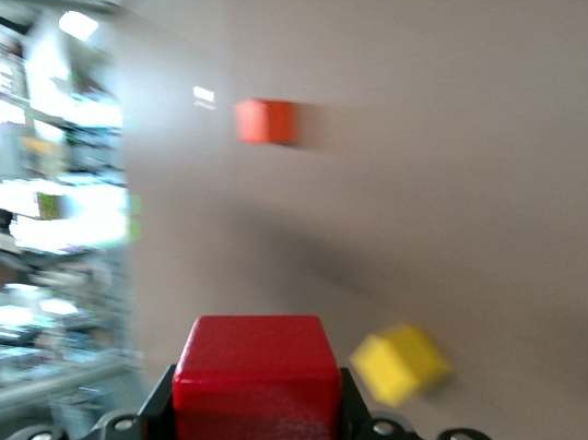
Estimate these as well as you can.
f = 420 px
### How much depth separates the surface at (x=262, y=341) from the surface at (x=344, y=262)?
around 33.3 cm

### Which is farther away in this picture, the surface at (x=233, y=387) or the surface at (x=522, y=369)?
the surface at (x=522, y=369)

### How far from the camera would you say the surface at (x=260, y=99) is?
around 51.3 cm

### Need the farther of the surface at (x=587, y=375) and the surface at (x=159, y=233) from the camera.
the surface at (x=159, y=233)

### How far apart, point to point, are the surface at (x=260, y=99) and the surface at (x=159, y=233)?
around 61.4 cm

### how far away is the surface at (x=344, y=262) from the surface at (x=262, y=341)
around 34.0 cm

